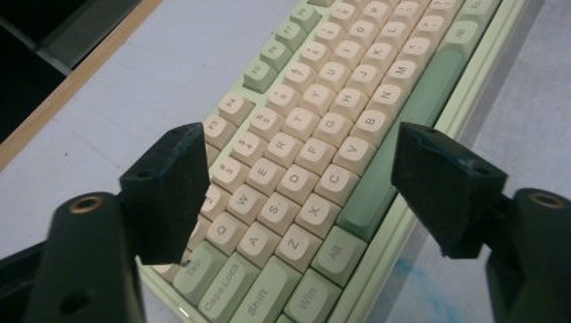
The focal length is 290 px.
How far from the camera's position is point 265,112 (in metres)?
0.18

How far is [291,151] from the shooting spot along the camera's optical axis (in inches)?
6.44

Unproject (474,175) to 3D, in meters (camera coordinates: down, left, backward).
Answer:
(0.003, -0.047, -0.073)

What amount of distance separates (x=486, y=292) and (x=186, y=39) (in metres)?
0.33

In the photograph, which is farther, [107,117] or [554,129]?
[107,117]

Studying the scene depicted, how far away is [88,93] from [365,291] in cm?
35.2

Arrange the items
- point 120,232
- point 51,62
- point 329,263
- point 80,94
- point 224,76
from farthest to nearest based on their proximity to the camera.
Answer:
point 51,62 → point 80,94 → point 224,76 → point 329,263 → point 120,232

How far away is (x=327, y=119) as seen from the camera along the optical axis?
0.542 feet

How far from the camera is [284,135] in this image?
16.8 cm

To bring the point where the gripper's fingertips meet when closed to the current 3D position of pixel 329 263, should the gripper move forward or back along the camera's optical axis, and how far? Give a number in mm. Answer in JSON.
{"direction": "forward", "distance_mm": 22}

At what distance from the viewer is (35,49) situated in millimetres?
1233

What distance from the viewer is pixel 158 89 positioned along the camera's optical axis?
287 mm

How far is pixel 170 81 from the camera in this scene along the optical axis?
0.29 m

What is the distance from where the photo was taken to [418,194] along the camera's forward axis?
0.315 ft

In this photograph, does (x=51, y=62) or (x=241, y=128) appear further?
(x=51, y=62)

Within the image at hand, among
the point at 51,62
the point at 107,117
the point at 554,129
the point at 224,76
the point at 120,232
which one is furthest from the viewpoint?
the point at 51,62

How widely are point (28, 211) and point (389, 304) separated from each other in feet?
1.01

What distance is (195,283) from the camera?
0.14 metres

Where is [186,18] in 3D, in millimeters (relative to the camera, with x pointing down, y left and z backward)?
(-166, 114, -335)

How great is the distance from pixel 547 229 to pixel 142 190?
3.66 inches

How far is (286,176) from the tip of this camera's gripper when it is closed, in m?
0.05

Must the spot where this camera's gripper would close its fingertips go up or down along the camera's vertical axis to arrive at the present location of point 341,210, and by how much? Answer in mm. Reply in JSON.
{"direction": "down", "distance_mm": 28}

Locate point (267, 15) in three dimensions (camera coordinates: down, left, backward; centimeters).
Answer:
(-14.4, 1.8, -28.5)

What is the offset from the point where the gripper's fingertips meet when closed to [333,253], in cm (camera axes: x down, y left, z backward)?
(4.6, -1.7, -2.4)

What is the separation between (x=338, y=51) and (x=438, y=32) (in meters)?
0.06

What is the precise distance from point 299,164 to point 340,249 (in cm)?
5.1

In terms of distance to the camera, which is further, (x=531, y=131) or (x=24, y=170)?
(x=24, y=170)
